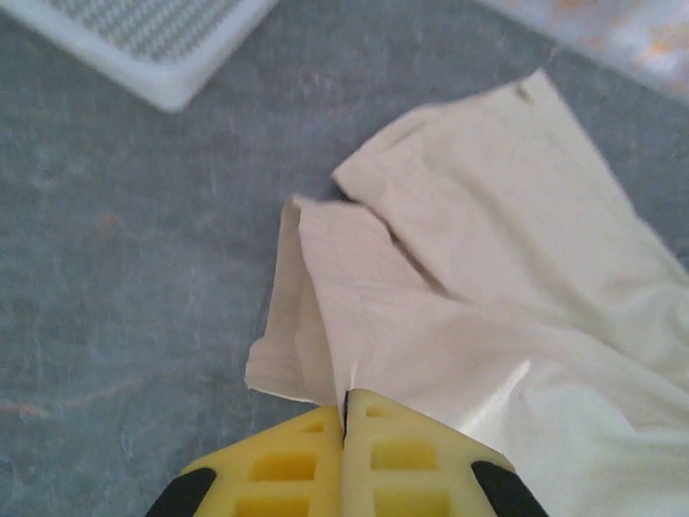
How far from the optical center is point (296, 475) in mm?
72

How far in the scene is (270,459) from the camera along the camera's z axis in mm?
71

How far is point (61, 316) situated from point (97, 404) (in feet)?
0.235

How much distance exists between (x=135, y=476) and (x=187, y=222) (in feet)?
0.646

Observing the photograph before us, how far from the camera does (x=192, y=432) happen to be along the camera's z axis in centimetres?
31.8

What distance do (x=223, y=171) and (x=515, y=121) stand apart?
325 mm

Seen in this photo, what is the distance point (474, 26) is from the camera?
510mm

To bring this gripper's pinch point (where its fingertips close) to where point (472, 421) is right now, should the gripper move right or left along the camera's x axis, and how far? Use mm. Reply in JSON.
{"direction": "right", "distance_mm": 89}

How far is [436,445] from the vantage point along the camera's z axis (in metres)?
0.070

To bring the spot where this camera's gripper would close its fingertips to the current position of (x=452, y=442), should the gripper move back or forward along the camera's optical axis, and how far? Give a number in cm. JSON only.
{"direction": "back", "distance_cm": 2.4}

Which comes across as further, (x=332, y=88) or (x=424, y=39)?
(x=424, y=39)

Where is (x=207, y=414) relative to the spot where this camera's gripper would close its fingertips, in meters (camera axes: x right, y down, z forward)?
(-0.103, 0.084, 0.230)

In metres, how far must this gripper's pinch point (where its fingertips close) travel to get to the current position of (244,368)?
0.263

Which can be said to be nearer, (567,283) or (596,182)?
(567,283)

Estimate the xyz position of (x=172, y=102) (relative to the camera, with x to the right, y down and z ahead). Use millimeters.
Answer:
(-142, -133, 358)

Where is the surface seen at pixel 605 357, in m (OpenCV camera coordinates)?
(0.239, 0.087, 0.377)

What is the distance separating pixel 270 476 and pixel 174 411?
0.928 feet

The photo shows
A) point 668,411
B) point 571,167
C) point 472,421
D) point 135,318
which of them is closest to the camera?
point 472,421

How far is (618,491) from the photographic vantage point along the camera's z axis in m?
0.324

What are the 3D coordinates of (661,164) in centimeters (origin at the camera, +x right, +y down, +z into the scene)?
(40.7, -12.0, 53.0)

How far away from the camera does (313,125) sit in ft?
1.362

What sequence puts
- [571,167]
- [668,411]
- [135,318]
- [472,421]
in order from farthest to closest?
[571,167], [668,411], [135,318], [472,421]

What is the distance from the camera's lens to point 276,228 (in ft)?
1.237

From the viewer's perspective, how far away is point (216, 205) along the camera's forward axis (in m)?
0.369

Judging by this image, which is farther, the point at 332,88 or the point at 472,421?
the point at 332,88

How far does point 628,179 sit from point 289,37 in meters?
0.429

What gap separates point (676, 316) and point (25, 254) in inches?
23.37
